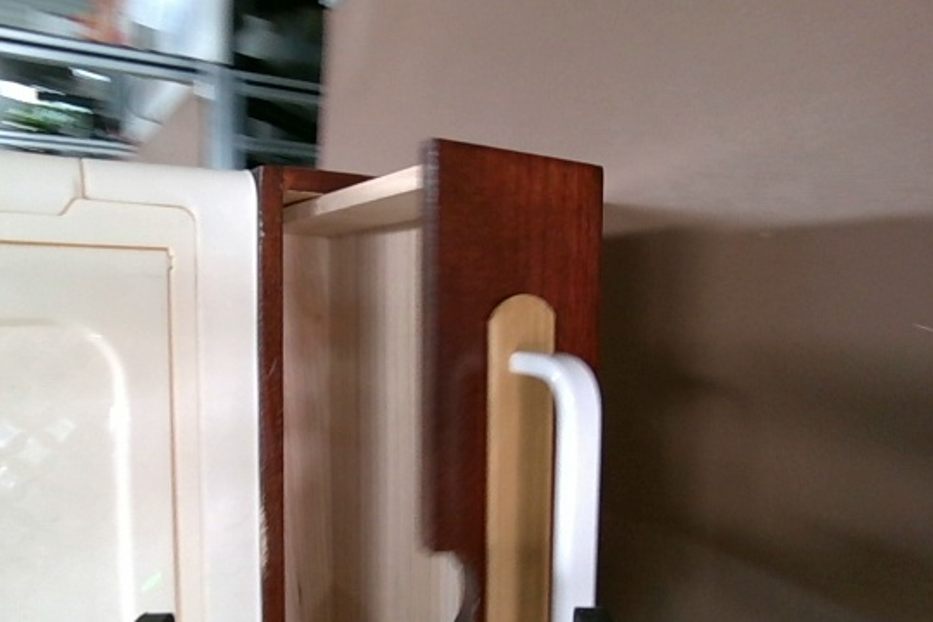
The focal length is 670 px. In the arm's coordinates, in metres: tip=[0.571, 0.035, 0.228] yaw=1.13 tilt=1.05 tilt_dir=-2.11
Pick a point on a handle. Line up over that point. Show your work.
Handle: at (562, 519)
Going straight down, the gripper lands at: (864, 468)
Error right in the picture ~ -0.018 m
Error up in the picture ~ -0.001 m
Picture right, in the arm's axes = (cos(yaw), sin(yaw)) = (cos(1.13), sin(1.13)) = (0.427, 0.904)
Picture up, in the arm's axes = (-sin(yaw), cos(yaw)) = (-0.904, 0.427)
Move = error right * picture right + error up * picture up = -0.018 * (0.427, 0.904) + (-0.001) * (-0.904, 0.427) = (-0.007, -0.017) m
Goal = tip + move = (0.571, 0.035) + (-0.007, -0.017) = (0.564, 0.018) m
Distance to move = sqrt((-0.007)**2 + (-0.017)**2) = 0.018 m
Lined up already (within 0.02 m)? 0.018 < 0.02, so yes
